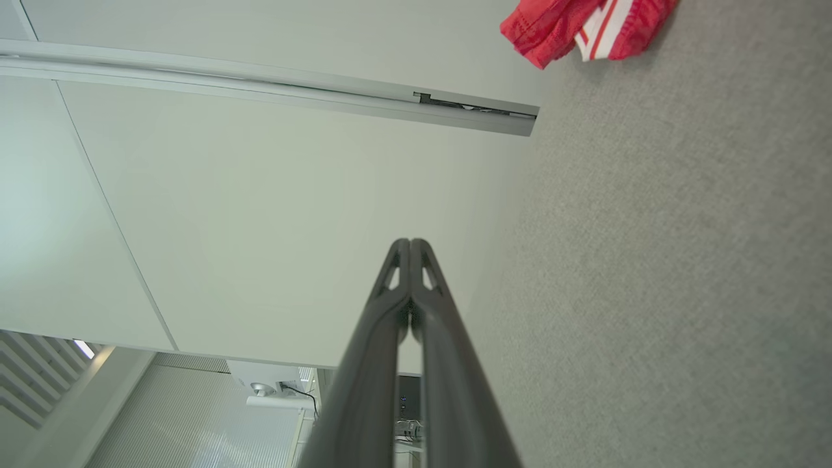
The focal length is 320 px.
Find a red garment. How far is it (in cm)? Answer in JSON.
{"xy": [613, 26], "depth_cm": 18.8}
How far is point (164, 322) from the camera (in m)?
1.08
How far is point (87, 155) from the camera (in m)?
0.73
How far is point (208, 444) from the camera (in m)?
2.06
